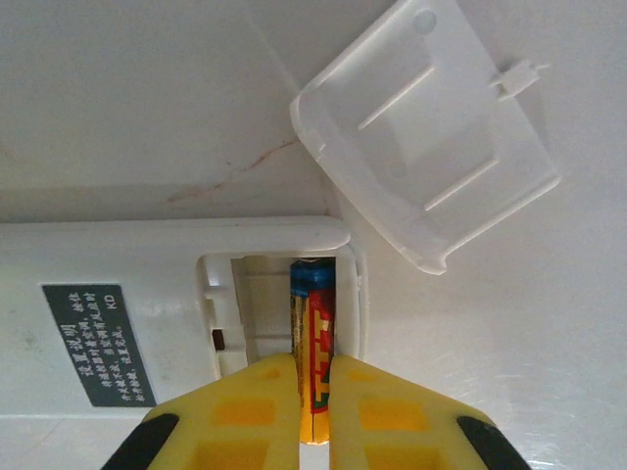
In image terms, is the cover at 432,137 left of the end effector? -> no
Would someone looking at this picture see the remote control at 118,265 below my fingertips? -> No.
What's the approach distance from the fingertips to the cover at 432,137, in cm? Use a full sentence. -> Projected onto the approach axis, the distance from the fingertips to the cover at 432,137 comes to 0.9 cm.
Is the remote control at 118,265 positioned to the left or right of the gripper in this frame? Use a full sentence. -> Compared with the jaws, the remote control at 118,265 is off to the left.
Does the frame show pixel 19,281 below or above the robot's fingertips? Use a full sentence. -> In the frame, pixel 19,281 is above the robot's fingertips.
